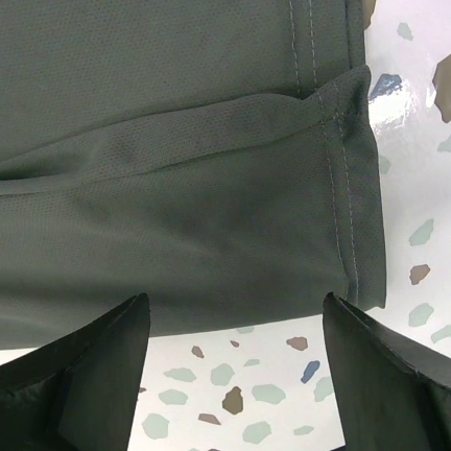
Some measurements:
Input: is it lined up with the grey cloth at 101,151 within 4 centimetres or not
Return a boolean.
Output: False
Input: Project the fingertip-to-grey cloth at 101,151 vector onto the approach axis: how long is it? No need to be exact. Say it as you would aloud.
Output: Five centimetres
